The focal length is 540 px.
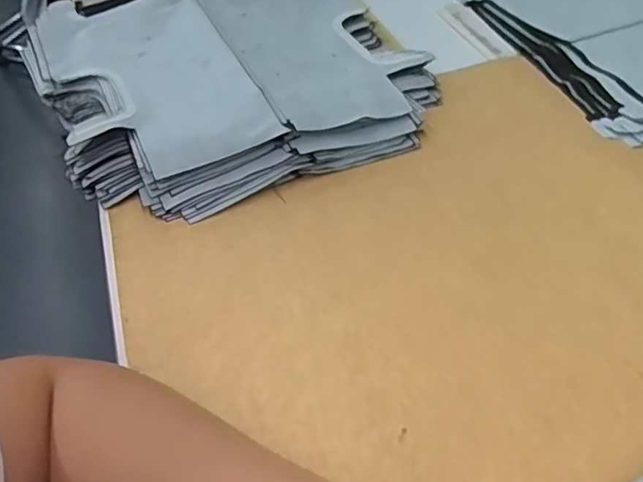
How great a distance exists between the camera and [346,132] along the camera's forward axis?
19.79 inches

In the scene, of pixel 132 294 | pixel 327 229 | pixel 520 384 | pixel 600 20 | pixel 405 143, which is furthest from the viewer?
pixel 600 20

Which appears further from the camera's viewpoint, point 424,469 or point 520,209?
point 520,209

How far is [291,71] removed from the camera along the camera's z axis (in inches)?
21.16

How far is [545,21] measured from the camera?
67.5 centimetres

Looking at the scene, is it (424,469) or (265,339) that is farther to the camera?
(265,339)

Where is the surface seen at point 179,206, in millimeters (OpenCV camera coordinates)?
(-122, -29, 467)

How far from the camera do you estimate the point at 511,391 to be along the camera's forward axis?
1.205ft

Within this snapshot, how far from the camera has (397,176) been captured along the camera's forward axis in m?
0.51

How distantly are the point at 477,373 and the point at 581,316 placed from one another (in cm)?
9.8

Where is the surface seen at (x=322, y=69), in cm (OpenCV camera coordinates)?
(0.0, -17.3, 55.1)

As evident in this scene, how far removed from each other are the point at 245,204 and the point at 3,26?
223.2cm

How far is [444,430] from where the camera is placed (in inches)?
13.65

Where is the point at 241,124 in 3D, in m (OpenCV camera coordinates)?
(-0.071, -0.104, 0.483)

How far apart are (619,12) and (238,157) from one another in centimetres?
53.4

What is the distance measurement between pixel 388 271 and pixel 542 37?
406 mm

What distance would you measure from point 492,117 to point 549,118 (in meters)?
0.06

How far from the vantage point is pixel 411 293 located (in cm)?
41.8

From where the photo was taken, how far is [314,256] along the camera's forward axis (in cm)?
43.6

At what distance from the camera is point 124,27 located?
0.60 m

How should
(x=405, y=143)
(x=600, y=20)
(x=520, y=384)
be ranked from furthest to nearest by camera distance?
(x=600, y=20)
(x=405, y=143)
(x=520, y=384)

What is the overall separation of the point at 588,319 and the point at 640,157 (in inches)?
8.23
